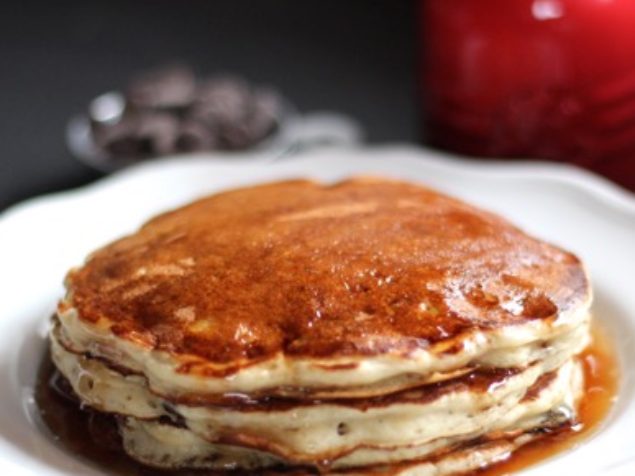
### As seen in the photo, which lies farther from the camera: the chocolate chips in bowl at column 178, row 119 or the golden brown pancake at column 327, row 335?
The chocolate chips in bowl

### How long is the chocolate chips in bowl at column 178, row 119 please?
7.3 cm

